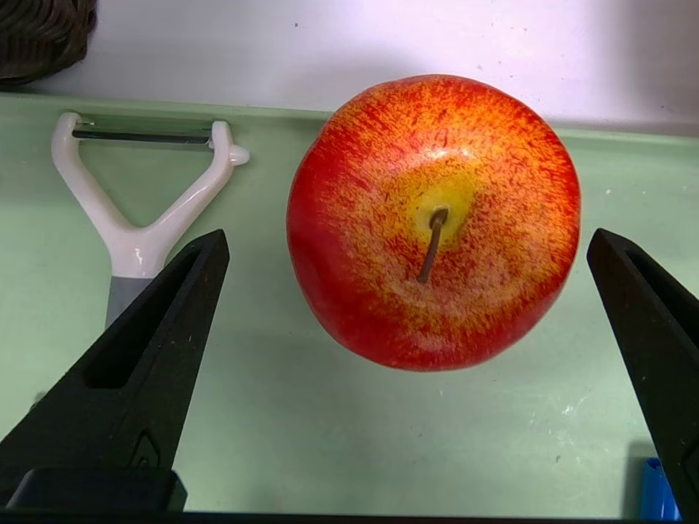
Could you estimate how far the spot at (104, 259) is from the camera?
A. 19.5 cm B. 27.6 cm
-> A.
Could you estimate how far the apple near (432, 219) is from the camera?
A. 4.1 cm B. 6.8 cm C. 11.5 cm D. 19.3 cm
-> C.
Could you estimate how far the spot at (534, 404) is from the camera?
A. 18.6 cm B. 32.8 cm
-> A.
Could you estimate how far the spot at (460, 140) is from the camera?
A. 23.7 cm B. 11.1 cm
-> B.
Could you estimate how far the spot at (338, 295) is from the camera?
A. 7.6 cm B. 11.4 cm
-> B.
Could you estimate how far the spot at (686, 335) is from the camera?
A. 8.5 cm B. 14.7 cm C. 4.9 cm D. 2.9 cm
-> A.
